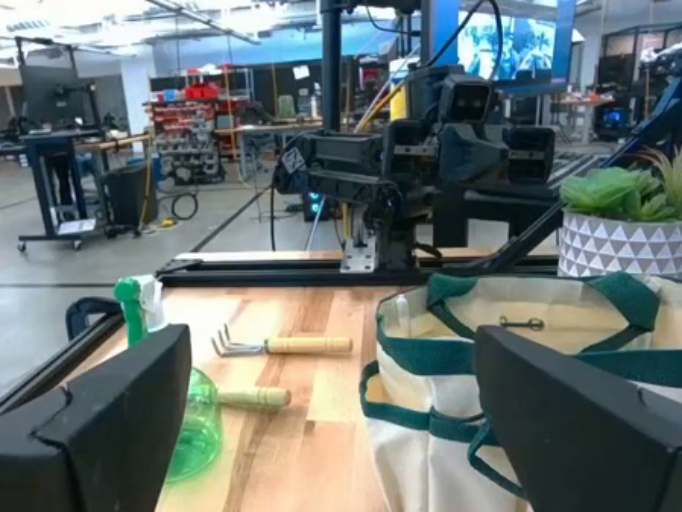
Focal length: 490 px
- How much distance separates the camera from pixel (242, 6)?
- Depth: 529.1 centimeters.
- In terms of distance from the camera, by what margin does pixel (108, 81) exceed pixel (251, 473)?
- I'd say 482.9 centimeters.
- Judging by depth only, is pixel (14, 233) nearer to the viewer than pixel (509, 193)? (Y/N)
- N
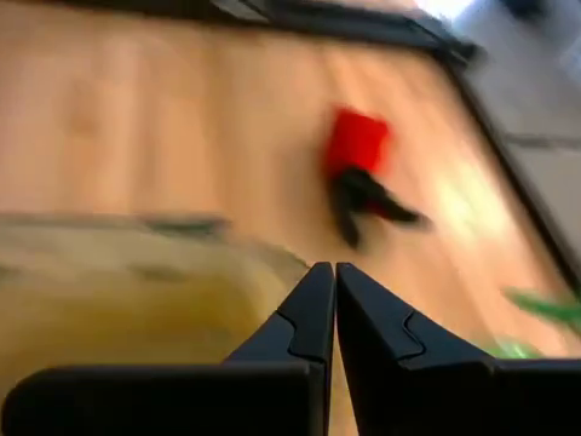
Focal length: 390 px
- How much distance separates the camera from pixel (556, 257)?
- Depth: 41.8 centimeters.
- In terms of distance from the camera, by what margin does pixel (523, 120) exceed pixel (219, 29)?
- I'd say 158.0 centimeters.
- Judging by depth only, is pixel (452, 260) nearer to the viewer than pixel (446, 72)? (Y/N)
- Y
